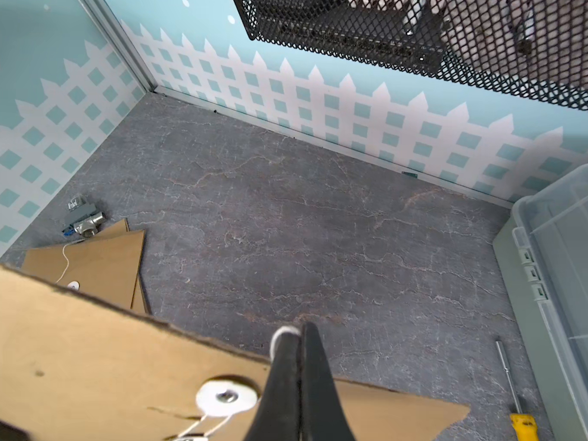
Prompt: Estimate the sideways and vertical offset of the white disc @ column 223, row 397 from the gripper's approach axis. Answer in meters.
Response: left 0.031 m; down 0.036 m

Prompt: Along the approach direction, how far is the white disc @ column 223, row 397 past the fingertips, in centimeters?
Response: 0.7 cm

